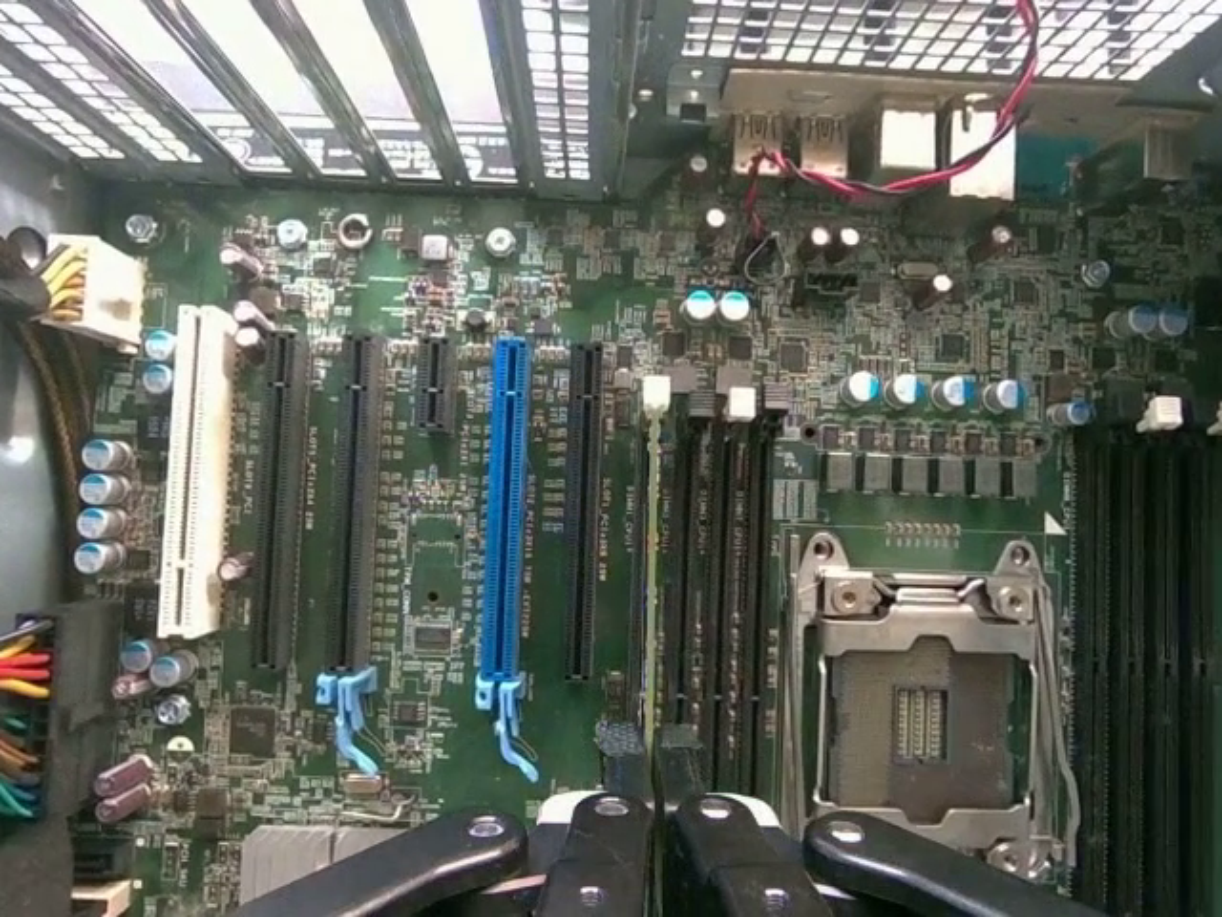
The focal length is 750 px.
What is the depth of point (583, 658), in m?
0.201
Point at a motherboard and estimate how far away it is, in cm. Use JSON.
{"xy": [545, 476], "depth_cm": 20.9}
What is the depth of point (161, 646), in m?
0.201
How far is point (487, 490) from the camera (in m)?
0.202
